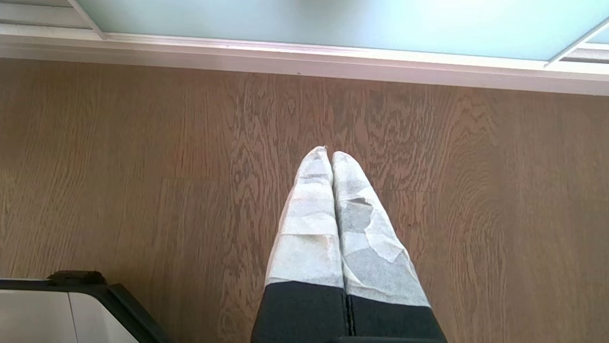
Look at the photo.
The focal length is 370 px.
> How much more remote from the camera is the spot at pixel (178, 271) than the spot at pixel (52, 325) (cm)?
27.8 cm.
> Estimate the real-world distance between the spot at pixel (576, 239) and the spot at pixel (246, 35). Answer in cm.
76.5 cm.
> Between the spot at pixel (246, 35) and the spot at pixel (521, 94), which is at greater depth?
The spot at pixel (521, 94).
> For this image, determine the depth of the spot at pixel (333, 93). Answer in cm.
76.1 cm.
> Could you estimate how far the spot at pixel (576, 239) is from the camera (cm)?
73.7 cm.
